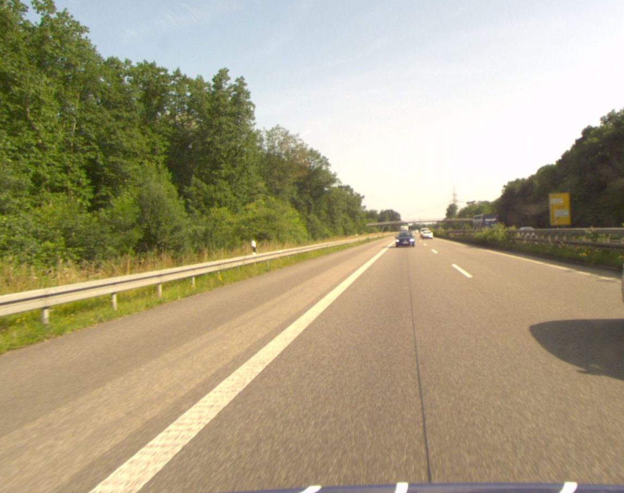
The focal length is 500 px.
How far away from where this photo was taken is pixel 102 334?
9.71 m

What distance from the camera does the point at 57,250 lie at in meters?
27.0

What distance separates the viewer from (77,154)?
63592 mm

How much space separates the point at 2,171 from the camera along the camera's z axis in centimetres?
2536

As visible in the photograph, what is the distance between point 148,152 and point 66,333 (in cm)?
7209

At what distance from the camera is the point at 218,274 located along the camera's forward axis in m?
17.1

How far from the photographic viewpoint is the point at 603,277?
720 cm

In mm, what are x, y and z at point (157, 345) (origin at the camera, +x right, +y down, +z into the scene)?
(-2319, 1547, 8510)

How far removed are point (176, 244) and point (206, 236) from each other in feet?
22.3

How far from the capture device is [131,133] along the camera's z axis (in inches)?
2634

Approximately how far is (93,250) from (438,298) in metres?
22.7

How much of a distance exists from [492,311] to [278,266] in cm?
1451

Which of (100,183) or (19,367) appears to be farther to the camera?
(100,183)

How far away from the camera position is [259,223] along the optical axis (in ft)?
125

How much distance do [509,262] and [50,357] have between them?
18.3 meters

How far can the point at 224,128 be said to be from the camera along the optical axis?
74522mm

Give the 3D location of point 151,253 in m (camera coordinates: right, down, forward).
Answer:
(-9.31, 0.40, 32.84)

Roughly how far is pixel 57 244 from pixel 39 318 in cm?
1907

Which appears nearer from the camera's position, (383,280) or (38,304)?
(38,304)

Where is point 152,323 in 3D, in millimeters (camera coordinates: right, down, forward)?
(-2989, 1508, 10637)

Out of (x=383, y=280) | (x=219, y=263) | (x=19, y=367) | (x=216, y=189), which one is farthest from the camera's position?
(x=216, y=189)

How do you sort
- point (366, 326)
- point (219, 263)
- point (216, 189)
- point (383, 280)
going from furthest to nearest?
point (216, 189) → point (219, 263) → point (383, 280) → point (366, 326)

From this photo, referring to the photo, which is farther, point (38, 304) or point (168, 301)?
point (168, 301)
